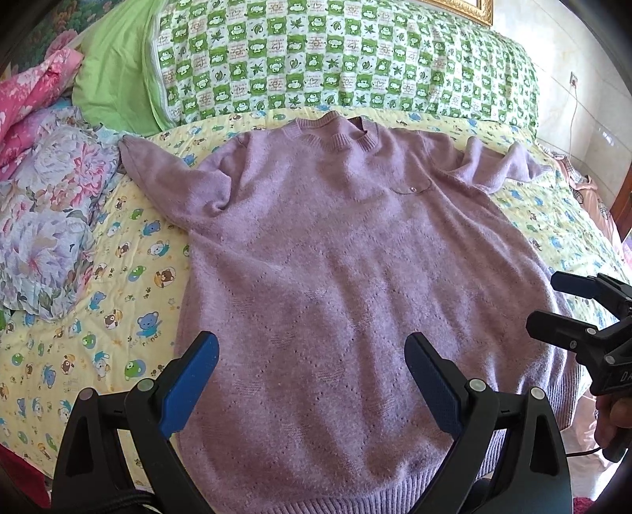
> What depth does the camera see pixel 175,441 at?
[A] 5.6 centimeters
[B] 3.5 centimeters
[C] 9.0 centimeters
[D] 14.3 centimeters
[D] 14.3 centimeters
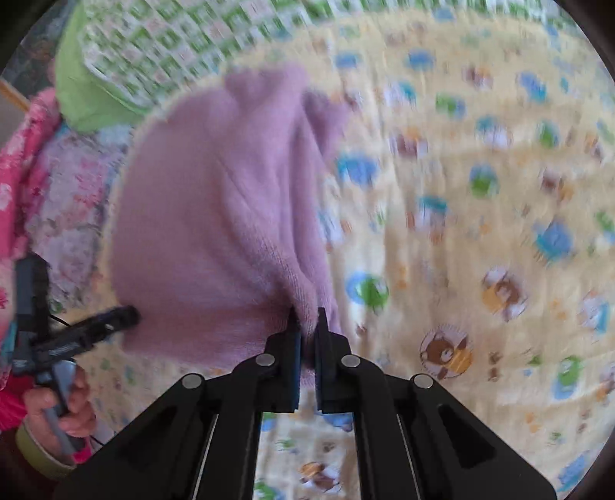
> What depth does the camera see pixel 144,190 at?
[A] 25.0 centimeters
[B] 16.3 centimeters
[B] 16.3 centimeters
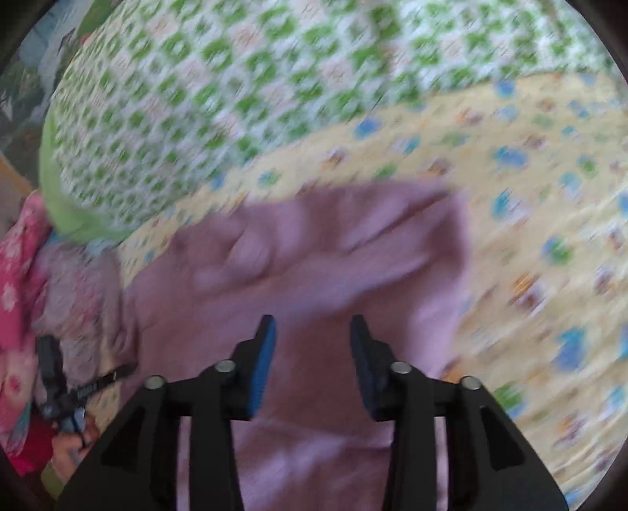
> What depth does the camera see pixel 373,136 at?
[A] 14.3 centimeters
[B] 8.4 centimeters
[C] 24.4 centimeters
[C] 24.4 centimeters
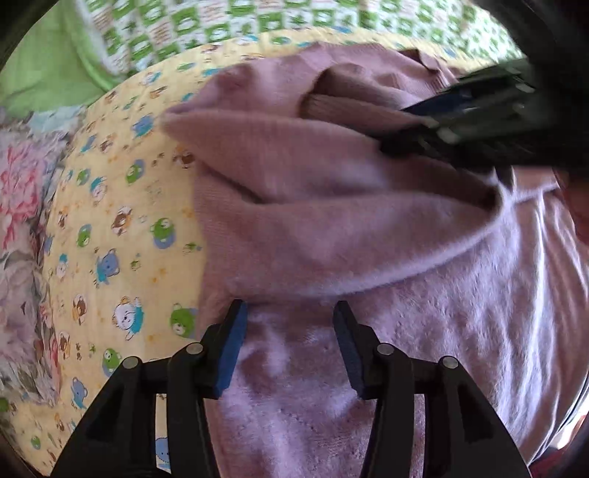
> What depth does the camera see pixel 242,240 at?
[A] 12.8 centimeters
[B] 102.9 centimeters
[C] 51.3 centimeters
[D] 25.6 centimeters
[A] 12.8 centimeters
